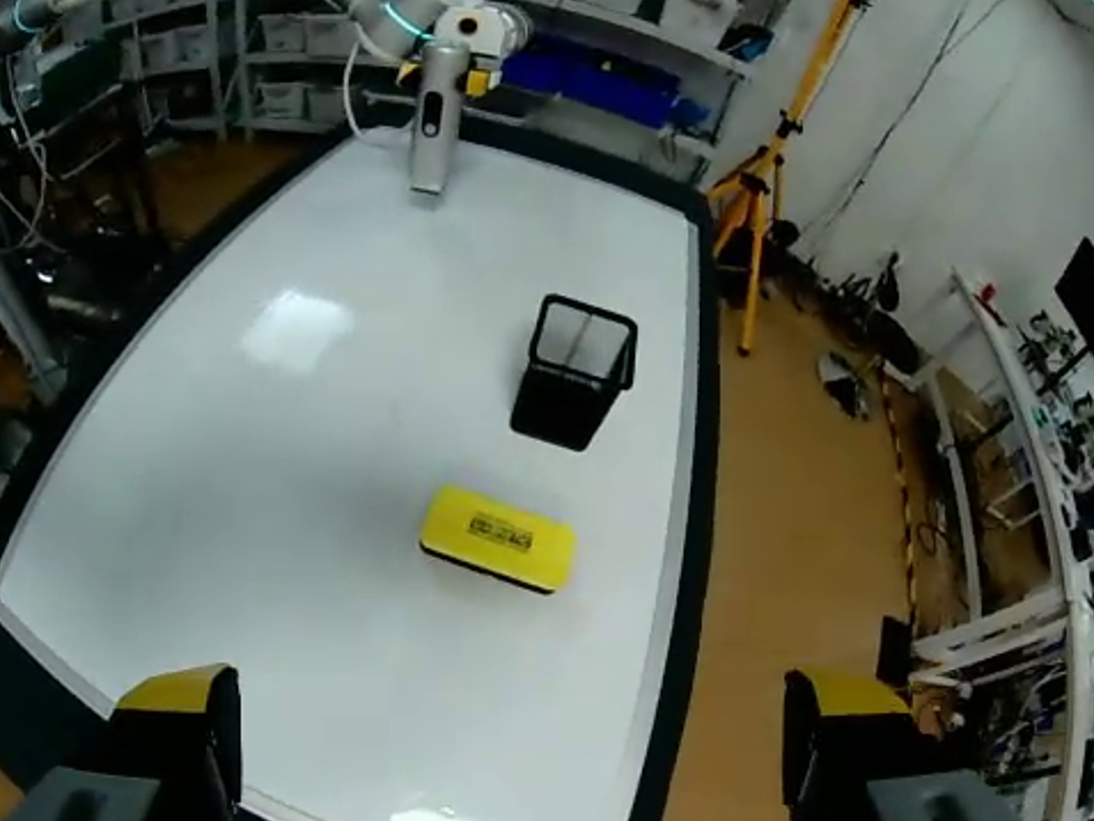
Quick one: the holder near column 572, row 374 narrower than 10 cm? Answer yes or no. yes
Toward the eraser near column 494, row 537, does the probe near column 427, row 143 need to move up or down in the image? down
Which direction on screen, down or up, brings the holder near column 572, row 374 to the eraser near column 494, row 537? down
